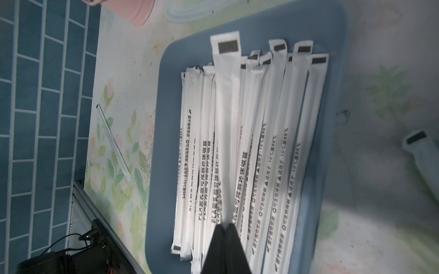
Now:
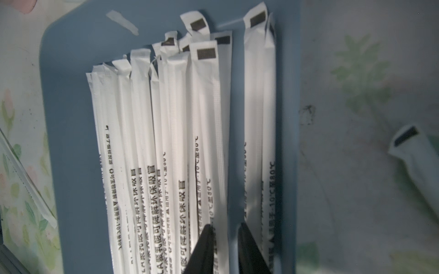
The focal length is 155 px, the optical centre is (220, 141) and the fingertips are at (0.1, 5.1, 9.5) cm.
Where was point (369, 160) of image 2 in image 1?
[387, 152]
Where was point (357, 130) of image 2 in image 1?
[381, 130]
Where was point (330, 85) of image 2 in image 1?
[363, 97]
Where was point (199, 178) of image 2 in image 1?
[261, 153]
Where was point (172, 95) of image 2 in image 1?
[249, 93]
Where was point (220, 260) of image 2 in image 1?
[264, 210]
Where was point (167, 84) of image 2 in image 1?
[246, 85]
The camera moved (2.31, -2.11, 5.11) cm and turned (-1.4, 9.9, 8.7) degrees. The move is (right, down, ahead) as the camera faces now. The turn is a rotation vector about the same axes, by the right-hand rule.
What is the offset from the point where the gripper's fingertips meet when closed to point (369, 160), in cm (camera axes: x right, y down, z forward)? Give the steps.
In image 1: (387, 152)
Lens distortion: small
Without the rotation = (387, 152) rotated by (1.4, -9.9, -8.7) degrees = (337, 127)
Shift in y = 127 - 160 = -33 px
Pixels from centre = 127 - 141 = -14 px
Depth = (focal length * move down - pixels from centre * move ahead) / shift = (155 * (-2.11) - (-14) * 5.11) / (-33) = (-327.05 - (-71.54)) / (-33) = -255.51 / (-33) = 7.7 cm
Right of the camera = (x - centre x) * depth / focal length = (369 - 220) * 7.7 / 155 = 7.4 cm
Down from the camera = (y - centre y) * depth / focal length = (160 - 141) * 7.7 / 155 = 0.9 cm
From the fingertips = (right, down, depth) - fingertips = (7.4, 0.9, 7.7) - (0.1, 5.1, 9.5) = (7.3, -4.2, -1.8) cm
Would the fingertips close on that exact spot? no
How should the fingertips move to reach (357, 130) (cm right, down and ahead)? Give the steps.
In image 1: (381, 130)
Lens distortion: small
Without the rotation = (381, 130) rotated by (1.4, -9.9, -8.7) degrees = (331, 109)
Shift in x = 331 - 357 = -26 px
Pixels from centre = 331 - 220 = 111 px
Depth = (focal length * move right - pixels from centre * move ahead) / shift = (155 * 2.31 - 111 * 5.11) / (-26) = (358.05 - 567.21) / (-26) = -209.16 / (-26) = 8.0 cm
Right of the camera = (x - centre x) * depth / focal length = (357 - 220) * 8.0 / 155 = 7.1 cm
Down from the camera = (y - centre y) * depth / focal length = (130 - 141) * 8.0 / 155 = -0.6 cm
From the fingertips = (right, down, depth) - fingertips = (7.1, -0.6, 8.0) - (0.1, 5.1, 9.5) = (7.0, -5.7, -1.5) cm
Would the fingertips close on that exact spot? no
